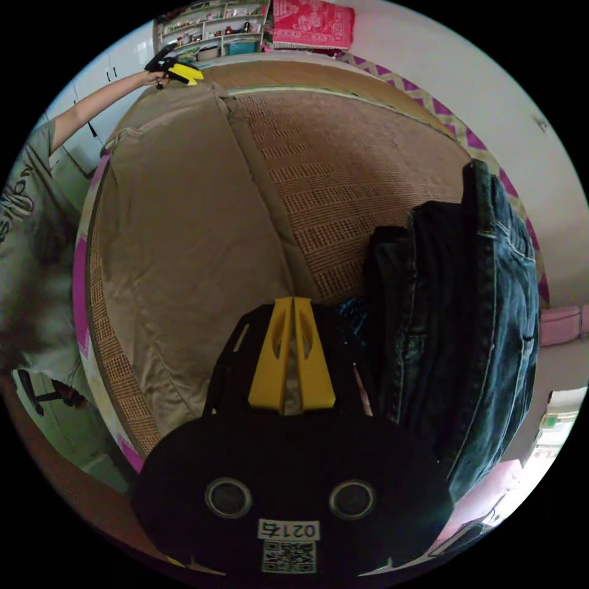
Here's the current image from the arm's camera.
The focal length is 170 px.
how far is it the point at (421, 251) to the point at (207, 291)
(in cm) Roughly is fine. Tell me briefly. About 24 cm, straight-line.
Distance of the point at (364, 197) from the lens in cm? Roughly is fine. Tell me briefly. Looks like 28 cm.
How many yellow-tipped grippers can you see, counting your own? There are two yellow-tipped grippers.
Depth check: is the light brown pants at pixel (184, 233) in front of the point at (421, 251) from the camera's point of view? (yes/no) no
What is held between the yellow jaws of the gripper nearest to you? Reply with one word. Nothing
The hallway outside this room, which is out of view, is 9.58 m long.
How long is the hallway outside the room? 9.58 m
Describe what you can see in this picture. A pair of brown pants is laid out on a woven brown surface beside a stack of folded dark jeans, while a person on the left holds a black and yellow gripper near the far end of the pants.
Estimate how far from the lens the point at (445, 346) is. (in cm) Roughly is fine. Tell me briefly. I'd say 11 cm.
